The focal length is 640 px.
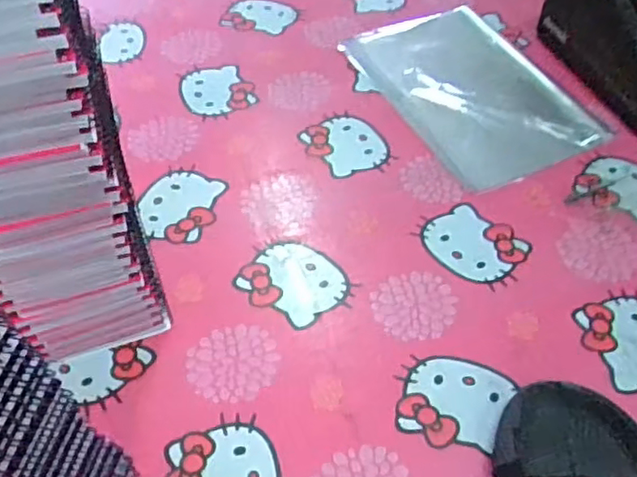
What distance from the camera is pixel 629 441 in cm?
40.9

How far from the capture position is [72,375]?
45.8cm

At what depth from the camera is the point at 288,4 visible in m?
0.763

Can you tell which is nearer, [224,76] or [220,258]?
[220,258]

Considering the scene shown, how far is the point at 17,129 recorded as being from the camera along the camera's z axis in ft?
1.082

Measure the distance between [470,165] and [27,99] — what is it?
15.86 inches

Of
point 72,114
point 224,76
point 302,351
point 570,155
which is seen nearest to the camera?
point 72,114

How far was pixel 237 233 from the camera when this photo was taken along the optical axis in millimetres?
543

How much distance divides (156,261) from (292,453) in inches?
7.72

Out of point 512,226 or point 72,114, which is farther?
point 512,226

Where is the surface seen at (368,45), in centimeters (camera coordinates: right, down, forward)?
(5.7, -22.0, 72.8)

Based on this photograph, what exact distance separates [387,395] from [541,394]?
0.342 ft

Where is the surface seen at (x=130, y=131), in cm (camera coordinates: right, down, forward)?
(-18.2, -10.4, 61.9)

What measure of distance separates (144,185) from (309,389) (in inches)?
9.77

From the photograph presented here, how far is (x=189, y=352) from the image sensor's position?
47.3cm

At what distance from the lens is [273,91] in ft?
2.167

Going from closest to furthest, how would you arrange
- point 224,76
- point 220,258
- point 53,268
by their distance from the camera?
point 53,268
point 220,258
point 224,76

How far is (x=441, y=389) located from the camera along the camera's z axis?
454 millimetres

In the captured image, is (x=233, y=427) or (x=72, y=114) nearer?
(x=72, y=114)

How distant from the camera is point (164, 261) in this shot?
1.719 feet

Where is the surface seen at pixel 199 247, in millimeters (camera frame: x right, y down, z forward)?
(-100, 8, 535)

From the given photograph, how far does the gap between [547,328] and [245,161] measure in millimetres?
303

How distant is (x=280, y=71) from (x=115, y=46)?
190mm
